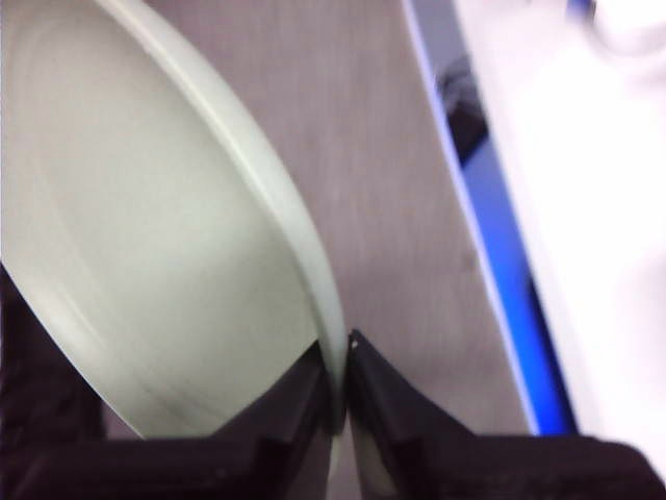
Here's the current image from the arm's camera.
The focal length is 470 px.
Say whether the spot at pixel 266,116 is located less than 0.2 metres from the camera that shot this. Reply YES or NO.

NO

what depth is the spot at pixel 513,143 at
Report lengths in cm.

33.9 centimetres

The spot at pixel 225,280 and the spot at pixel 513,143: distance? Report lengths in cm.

26.2 centimetres

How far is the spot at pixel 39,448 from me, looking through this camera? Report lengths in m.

0.393 metres

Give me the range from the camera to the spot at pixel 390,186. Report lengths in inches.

14.5 inches

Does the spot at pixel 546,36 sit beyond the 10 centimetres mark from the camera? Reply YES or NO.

YES

